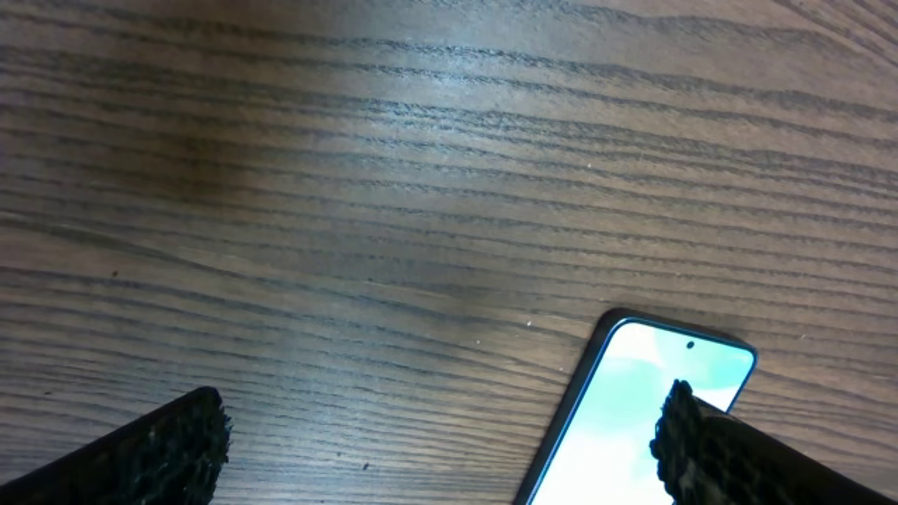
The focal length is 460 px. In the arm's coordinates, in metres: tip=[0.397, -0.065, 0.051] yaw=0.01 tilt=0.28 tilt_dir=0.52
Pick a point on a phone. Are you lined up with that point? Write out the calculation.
Phone: pixel (594, 467)
Spot straight below the gripper: (403, 302)
Error right in the picture ≈ 0.076 m
Error up in the picture ≈ -0.082 m
Picture right, in the arm's axes = (cos(yaw), sin(yaw)) = (cos(0.01), sin(0.01)) = (1.000, 0.010)
Picture up, in the arm's axes = (-sin(yaw), cos(yaw)) = (-0.010, 1.000)
Move = error right × picture right + error up × picture up = 0.076 × (1.000, 0.010) + (-0.082) × (-0.010, 1.000) = (0.077, -0.081) m
New position = tip + move = (0.397, -0.065) + (0.077, -0.081) = (0.474, -0.146) m
Length of the move = √(0.077² + (-0.081)²) = 0.112 m
Lined up (within 0.02 m)? 0.112 ≥ 0.02, so no
